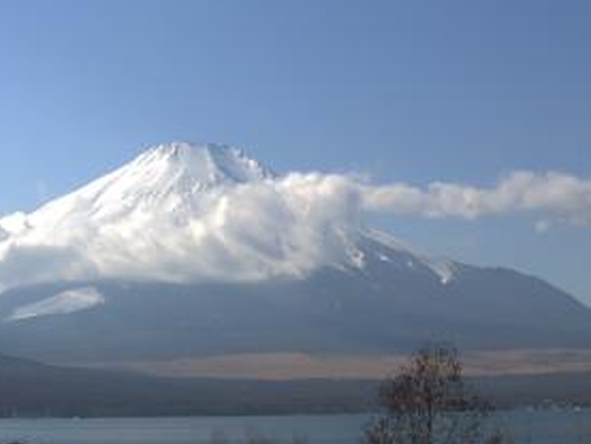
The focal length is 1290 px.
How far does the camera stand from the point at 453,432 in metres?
35.0

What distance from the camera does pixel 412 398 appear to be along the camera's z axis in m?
35.1

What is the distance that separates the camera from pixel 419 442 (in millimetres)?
34412

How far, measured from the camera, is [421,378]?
116 feet

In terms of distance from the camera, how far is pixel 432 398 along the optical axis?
34983 millimetres

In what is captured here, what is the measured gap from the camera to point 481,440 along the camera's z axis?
39.9m
